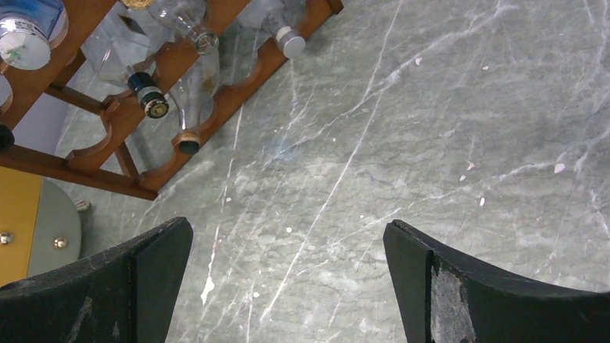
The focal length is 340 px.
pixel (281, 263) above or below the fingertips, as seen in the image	Below
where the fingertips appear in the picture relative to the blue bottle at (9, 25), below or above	Below
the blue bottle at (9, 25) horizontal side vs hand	Left
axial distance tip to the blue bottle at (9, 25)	0.178 metres
